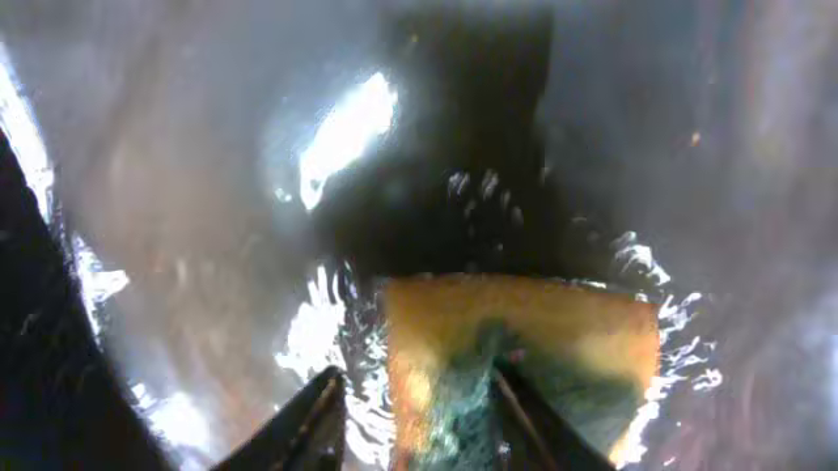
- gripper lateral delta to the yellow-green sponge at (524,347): Right: 2.0 cm.
